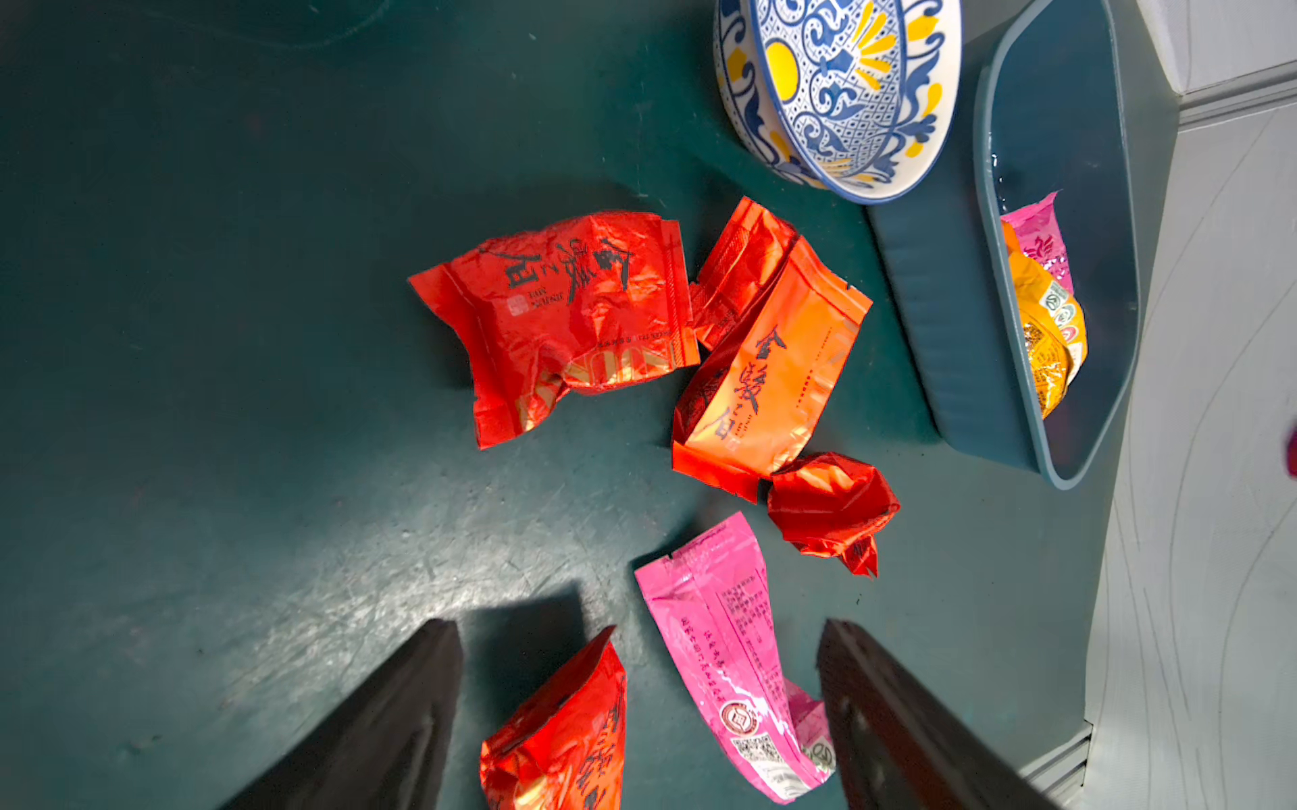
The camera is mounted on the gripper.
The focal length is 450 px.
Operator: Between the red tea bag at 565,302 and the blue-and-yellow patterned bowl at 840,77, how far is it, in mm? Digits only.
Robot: 170
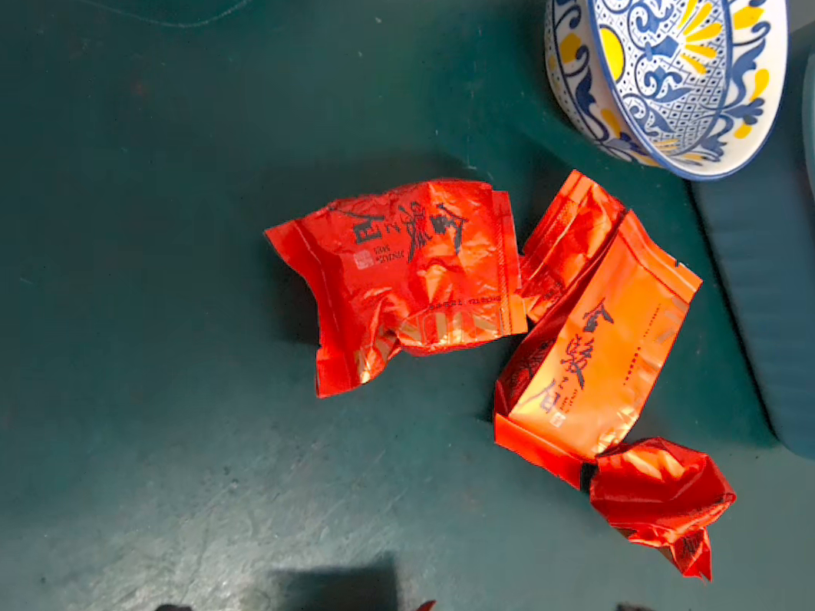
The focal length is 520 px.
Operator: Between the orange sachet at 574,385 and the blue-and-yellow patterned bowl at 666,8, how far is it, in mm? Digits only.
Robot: 167
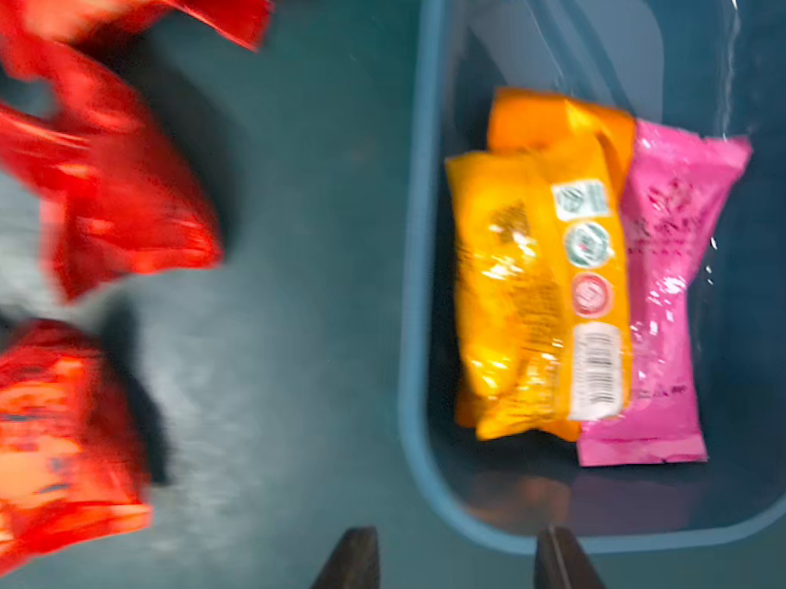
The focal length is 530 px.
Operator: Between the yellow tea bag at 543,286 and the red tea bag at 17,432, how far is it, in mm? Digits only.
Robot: 181
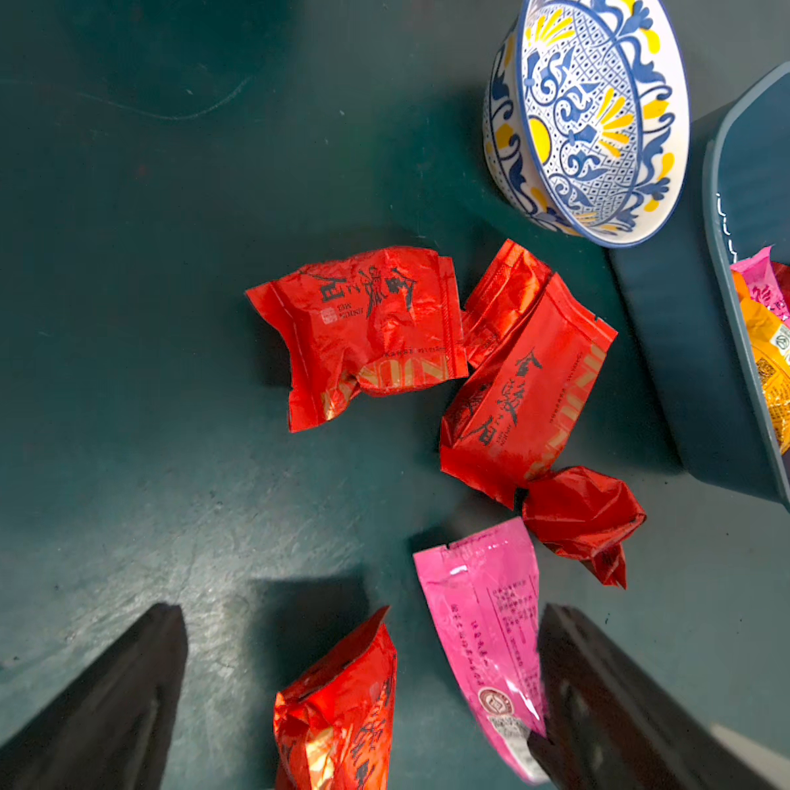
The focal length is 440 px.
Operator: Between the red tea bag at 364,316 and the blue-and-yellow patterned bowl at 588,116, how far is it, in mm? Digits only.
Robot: 177
